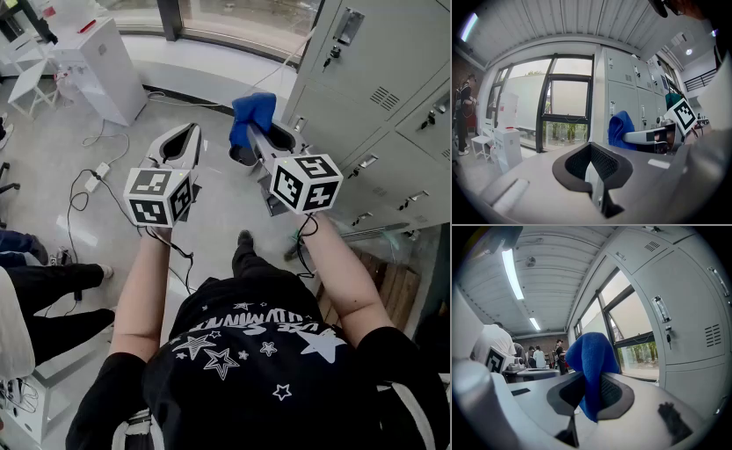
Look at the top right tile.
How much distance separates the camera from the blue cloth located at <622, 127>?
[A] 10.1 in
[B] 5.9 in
[B] 5.9 in
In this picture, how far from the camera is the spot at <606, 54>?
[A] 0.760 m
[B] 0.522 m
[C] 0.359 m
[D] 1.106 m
[B] 0.522 m
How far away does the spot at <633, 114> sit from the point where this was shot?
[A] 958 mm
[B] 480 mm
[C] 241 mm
[B] 480 mm
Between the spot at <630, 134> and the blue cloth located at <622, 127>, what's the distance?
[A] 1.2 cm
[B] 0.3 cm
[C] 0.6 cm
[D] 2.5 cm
[D] 2.5 cm
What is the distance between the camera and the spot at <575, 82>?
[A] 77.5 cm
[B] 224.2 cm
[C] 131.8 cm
[C] 131.8 cm
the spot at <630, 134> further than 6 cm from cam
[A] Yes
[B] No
[A] Yes
